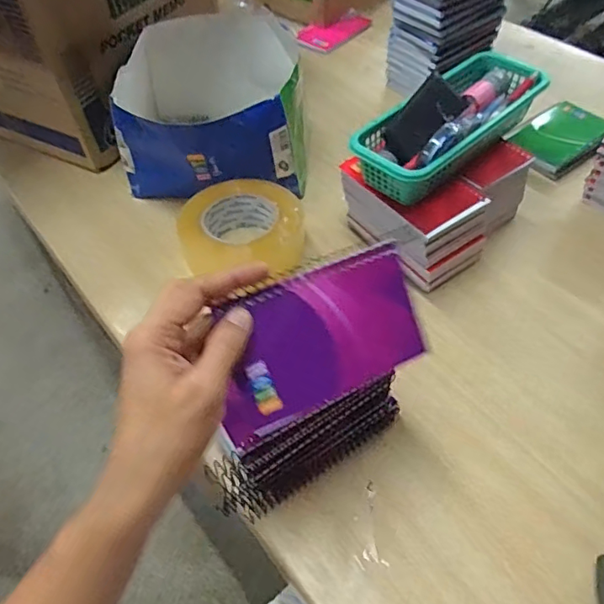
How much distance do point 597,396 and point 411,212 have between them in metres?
0.238

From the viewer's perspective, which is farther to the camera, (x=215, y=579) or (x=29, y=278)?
(x=29, y=278)

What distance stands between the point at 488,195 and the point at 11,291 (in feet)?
5.919

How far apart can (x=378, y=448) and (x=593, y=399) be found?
203 mm

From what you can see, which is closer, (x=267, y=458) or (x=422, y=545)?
(x=267, y=458)

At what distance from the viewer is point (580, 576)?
38.5 centimetres

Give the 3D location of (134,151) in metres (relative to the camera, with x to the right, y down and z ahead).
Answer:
(-0.196, -0.176, 0.618)

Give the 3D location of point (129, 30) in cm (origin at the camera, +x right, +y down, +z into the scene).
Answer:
(-22.1, -34.8, 67.8)

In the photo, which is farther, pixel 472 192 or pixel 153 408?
pixel 472 192

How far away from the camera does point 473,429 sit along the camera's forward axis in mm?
456

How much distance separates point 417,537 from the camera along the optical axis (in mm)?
407

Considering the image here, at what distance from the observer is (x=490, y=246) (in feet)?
1.982

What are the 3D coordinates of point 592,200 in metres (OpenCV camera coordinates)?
(0.349, -0.122, 0.635)

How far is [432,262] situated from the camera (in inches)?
20.63

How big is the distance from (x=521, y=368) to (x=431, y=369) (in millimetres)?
89

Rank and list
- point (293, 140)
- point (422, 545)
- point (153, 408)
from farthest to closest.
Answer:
point (293, 140) > point (422, 545) > point (153, 408)

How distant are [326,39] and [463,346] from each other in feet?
2.225

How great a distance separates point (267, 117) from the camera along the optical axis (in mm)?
564

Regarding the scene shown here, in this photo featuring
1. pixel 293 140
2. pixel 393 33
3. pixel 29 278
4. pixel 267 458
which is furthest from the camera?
pixel 29 278

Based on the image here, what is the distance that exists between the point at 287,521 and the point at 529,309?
1.077 ft

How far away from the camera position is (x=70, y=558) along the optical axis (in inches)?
10.57

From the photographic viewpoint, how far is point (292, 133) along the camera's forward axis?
23.85 inches

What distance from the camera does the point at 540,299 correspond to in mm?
560
